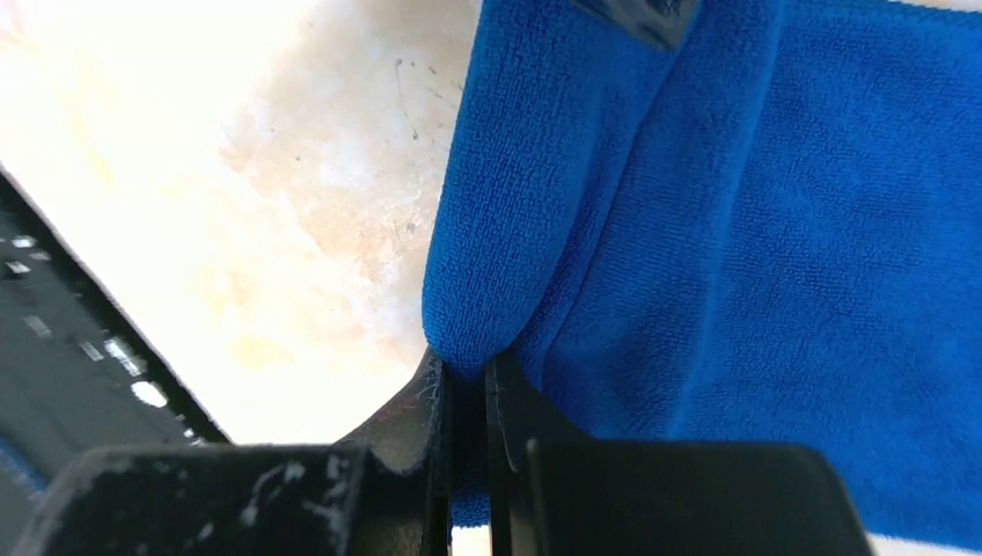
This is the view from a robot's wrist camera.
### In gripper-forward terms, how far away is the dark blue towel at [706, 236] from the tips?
around 1.5 centimetres

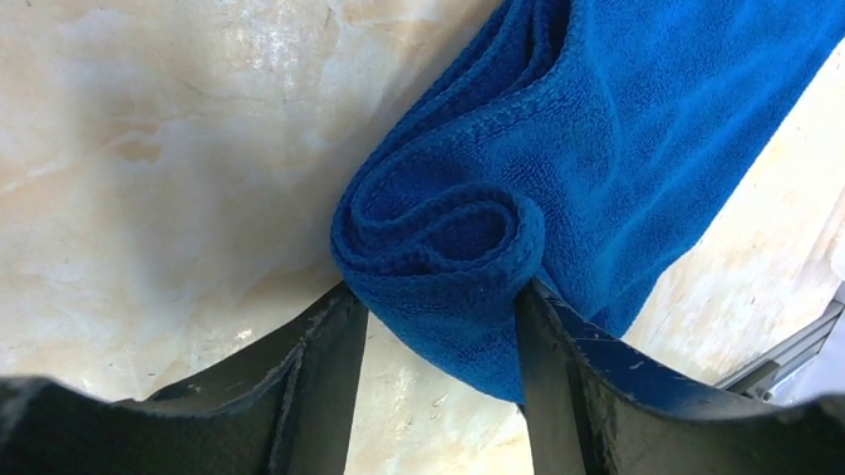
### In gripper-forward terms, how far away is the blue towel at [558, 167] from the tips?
around 3.0 centimetres

